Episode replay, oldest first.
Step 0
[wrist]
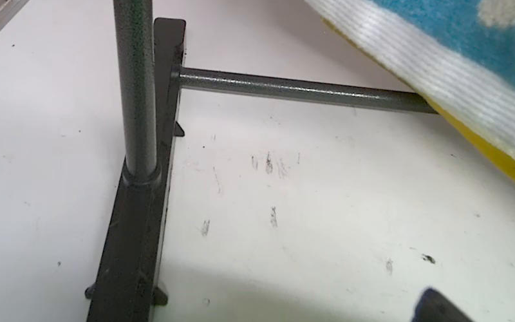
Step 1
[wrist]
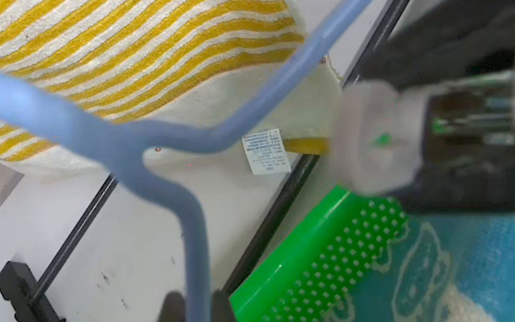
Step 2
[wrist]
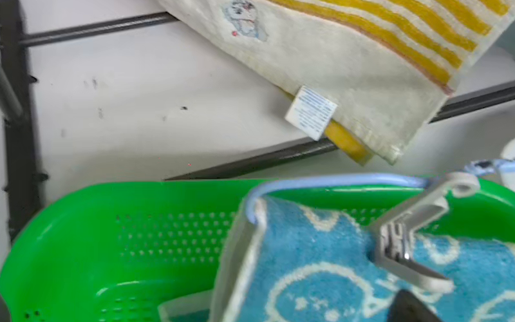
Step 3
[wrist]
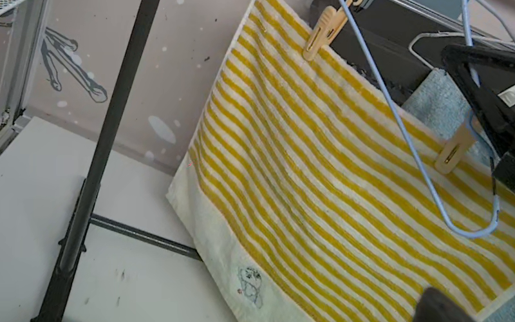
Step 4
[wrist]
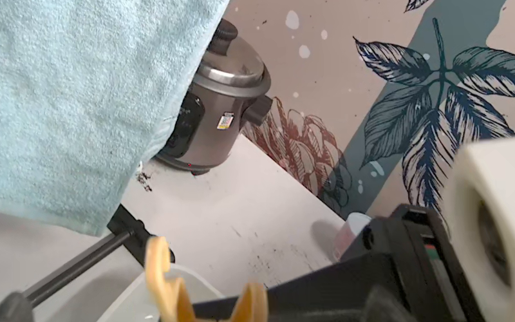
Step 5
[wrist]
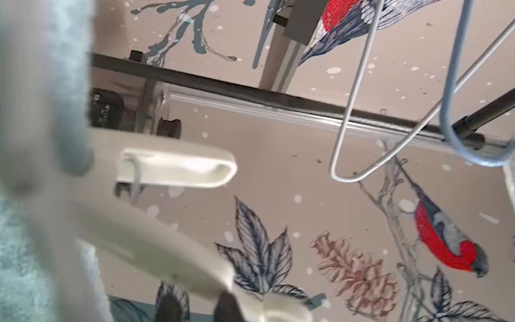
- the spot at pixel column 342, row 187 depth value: 97.9 centimetres
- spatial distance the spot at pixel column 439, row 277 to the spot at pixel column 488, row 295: 8.6 centimetres
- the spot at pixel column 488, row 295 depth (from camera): 93.3 centimetres
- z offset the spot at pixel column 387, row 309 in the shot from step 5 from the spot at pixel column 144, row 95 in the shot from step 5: 26.6 centimetres
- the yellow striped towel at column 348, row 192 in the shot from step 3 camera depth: 45.0 centimetres
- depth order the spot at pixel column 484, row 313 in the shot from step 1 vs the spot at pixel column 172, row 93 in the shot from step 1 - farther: the spot at pixel column 172, row 93 in the shot from step 1
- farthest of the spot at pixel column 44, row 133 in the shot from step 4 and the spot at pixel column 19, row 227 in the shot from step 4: the spot at pixel column 19, row 227 in the shot from step 4
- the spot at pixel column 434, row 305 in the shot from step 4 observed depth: 16.2 centimetres
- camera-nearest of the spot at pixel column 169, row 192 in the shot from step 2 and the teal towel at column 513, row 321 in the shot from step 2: the teal towel at column 513, row 321 in the shot from step 2
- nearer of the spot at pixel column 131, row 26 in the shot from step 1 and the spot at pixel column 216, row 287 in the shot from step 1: the spot at pixel column 131, row 26 in the shot from step 1
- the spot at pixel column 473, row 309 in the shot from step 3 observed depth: 42.9 centimetres
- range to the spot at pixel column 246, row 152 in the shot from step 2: 43.3 centimetres
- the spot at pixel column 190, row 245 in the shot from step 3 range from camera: 70.1 centimetres
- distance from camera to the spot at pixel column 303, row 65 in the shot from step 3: 45.1 centimetres
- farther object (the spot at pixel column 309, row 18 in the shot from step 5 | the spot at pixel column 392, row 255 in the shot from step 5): the spot at pixel column 392, row 255 in the shot from step 5
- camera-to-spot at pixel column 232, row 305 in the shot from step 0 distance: 23.0 centimetres
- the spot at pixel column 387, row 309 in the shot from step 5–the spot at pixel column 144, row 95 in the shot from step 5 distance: 57.4 centimetres
